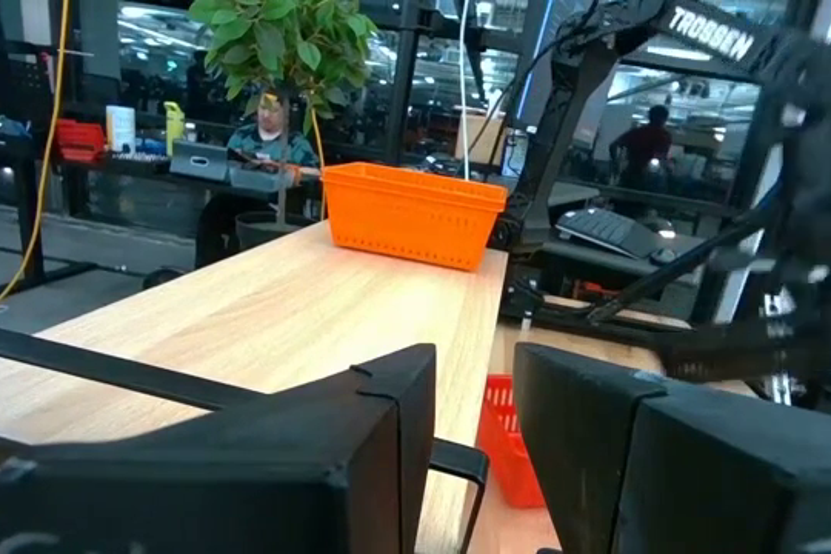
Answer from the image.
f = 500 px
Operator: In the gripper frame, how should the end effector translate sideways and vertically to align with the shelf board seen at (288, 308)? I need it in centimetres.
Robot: left 9.3 centimetres, down 5.8 centimetres
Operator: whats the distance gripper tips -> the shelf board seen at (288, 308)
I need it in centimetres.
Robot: 20.2 centimetres
